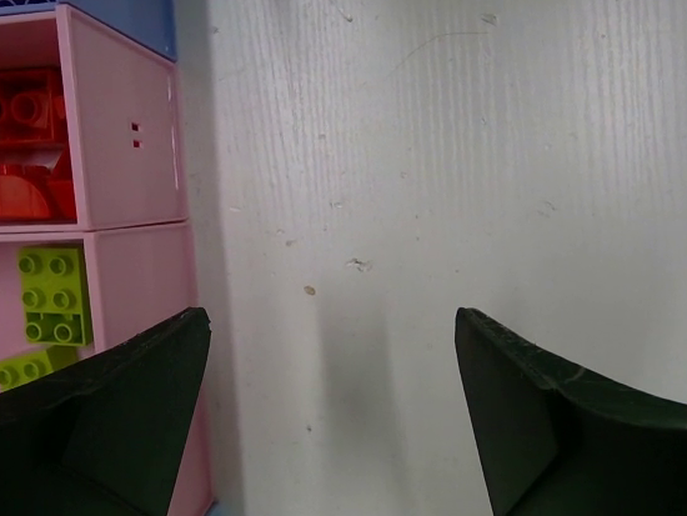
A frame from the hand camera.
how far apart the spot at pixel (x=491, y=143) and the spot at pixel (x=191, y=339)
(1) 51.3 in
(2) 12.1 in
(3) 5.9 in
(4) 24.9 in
3
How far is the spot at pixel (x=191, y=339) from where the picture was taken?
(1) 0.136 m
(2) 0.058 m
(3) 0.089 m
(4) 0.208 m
1
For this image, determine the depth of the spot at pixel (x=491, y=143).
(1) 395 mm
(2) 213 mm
2
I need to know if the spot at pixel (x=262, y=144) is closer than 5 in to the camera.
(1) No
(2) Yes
1
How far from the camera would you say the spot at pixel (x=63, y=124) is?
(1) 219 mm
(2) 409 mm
1
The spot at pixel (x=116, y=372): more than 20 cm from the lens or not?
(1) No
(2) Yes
1
